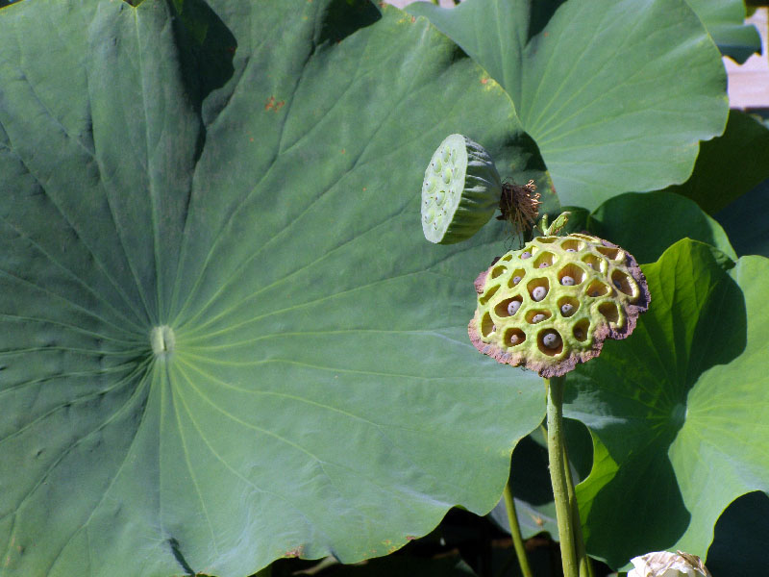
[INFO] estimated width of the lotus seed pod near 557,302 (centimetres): 10.5
